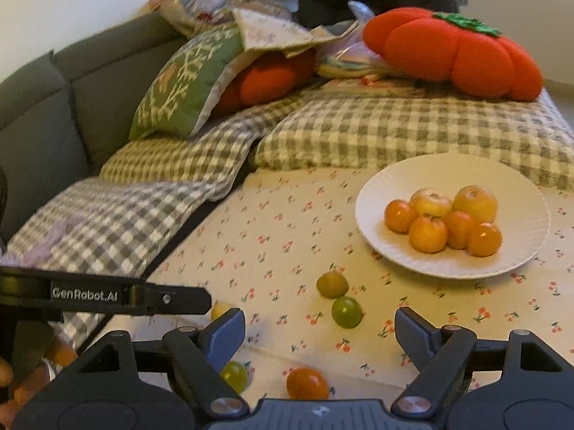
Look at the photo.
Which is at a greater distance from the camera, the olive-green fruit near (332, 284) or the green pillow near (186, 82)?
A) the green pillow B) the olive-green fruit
A)
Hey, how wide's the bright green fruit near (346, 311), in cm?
3.1 cm.
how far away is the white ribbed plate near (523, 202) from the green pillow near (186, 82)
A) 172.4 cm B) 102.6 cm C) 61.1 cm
C)
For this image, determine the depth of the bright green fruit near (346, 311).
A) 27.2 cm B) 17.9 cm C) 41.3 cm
A)
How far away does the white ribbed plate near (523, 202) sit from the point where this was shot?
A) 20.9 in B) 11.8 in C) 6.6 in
B)
